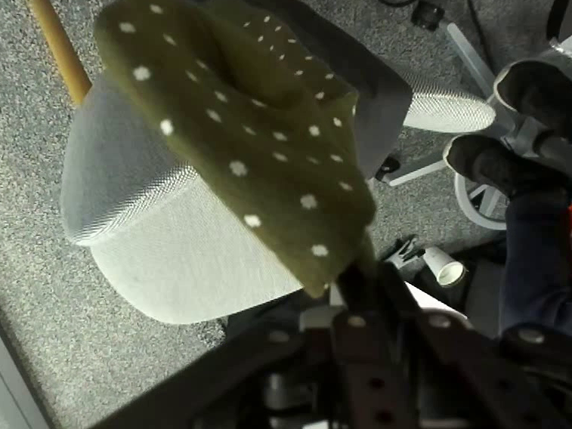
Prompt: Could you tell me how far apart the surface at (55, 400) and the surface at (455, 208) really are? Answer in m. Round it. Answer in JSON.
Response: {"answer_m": 1.4}

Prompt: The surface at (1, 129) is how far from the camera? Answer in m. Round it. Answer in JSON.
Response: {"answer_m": 1.1}

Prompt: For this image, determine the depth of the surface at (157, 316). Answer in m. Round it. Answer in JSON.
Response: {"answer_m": 0.9}

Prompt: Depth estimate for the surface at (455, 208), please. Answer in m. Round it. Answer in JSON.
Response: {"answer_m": 1.8}

